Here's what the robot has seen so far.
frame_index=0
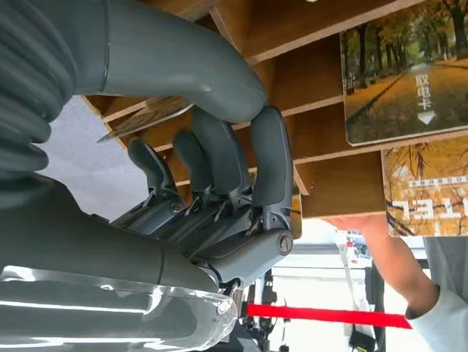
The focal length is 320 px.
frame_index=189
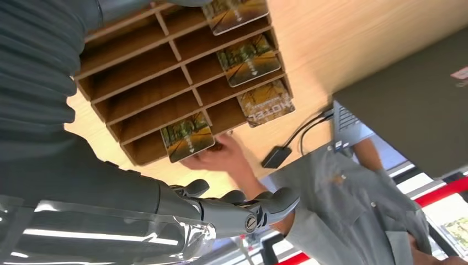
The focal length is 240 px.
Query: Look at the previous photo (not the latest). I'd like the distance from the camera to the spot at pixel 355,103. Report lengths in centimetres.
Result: 11.5
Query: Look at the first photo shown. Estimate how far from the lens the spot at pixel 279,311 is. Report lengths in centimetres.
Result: 138.3
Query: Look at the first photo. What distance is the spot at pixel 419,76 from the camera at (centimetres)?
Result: 10.2
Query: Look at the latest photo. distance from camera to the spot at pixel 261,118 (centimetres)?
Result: 24.2
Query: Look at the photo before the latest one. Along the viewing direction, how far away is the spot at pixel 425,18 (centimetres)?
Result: 10.1
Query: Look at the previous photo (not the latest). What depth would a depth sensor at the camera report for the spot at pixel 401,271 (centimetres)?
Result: 55.7
